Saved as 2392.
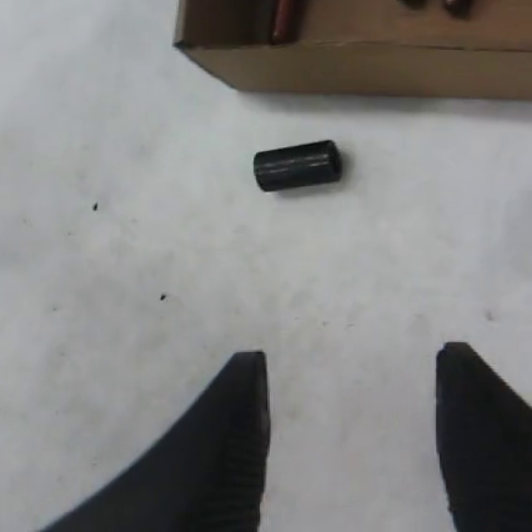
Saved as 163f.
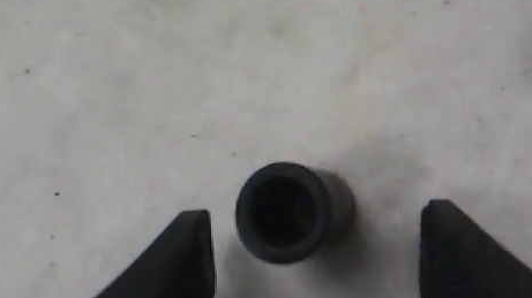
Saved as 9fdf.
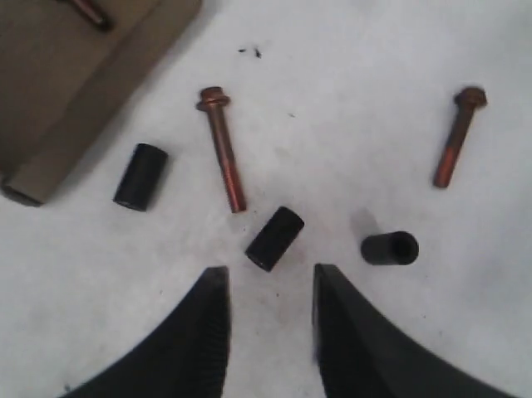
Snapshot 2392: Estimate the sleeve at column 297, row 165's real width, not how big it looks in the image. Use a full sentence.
Width-wise, the sleeve at column 297, row 165 comes in at 1.7 centimeters.
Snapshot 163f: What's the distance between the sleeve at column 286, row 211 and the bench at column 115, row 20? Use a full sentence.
Between the sleeve at column 286, row 211 and the bench at column 115, row 20, the distance is 7.1 centimeters.
